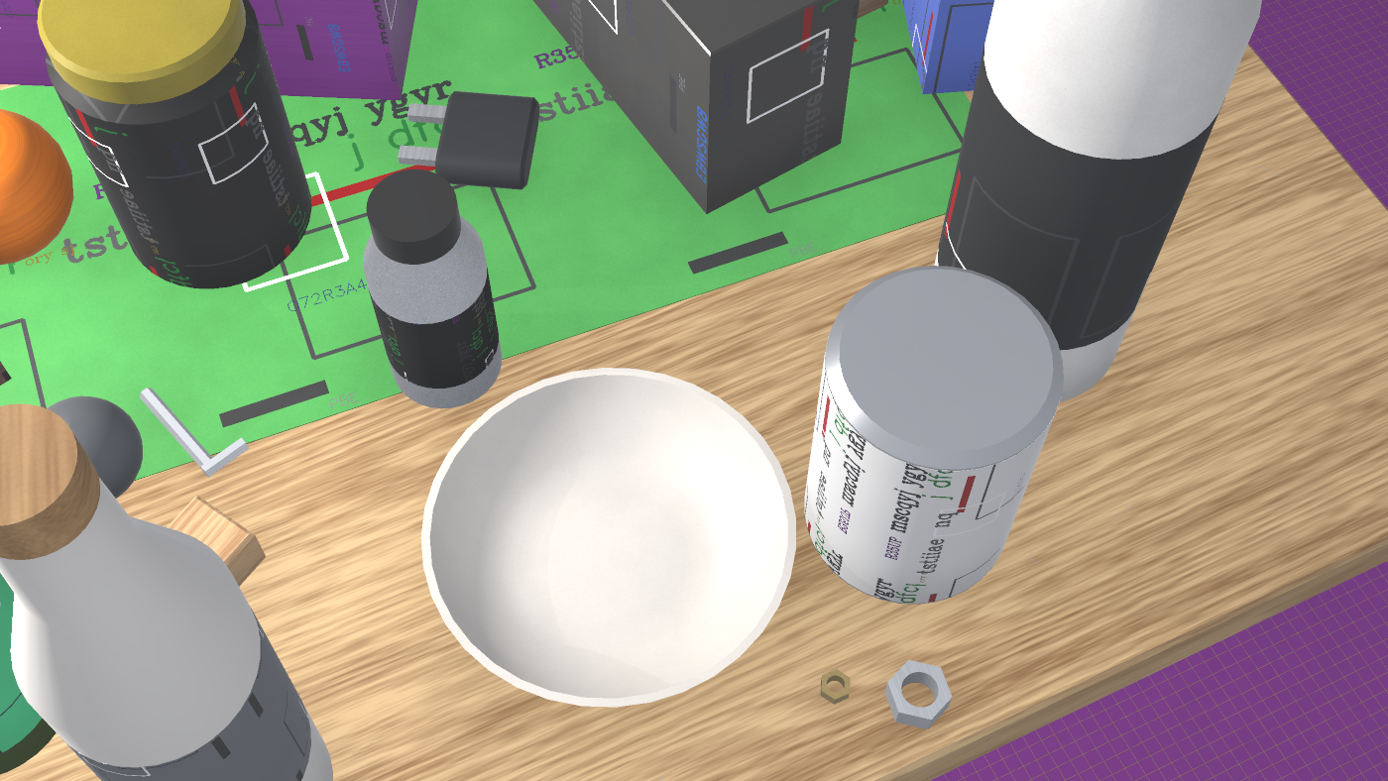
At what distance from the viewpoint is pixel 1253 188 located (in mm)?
697

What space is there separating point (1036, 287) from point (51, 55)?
339 millimetres

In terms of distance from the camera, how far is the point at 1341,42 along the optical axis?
76.41 inches

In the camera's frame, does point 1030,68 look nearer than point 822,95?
Yes

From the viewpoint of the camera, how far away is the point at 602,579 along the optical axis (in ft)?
1.978

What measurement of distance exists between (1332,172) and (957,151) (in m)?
0.154

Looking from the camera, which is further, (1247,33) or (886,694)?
(886,694)

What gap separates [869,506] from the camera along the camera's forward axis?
0.547 metres

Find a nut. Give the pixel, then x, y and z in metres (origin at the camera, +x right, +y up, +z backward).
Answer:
(925, 678), at (0.079, -0.099, -0.583)

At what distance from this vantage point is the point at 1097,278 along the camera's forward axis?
571 mm

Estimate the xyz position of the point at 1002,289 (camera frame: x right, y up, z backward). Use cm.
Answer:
(9.8, 3.2, -53.9)

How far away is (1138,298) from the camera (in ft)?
2.002

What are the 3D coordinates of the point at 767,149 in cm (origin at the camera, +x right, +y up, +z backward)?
(2.9, 9.6, -67.6)

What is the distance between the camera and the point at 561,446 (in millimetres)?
623

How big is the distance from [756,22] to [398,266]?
0.157 m

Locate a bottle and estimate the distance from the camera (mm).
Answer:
(430, 291), 578 mm

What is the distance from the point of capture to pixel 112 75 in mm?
560

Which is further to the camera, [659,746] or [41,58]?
[41,58]

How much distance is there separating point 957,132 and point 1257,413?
0.169 metres
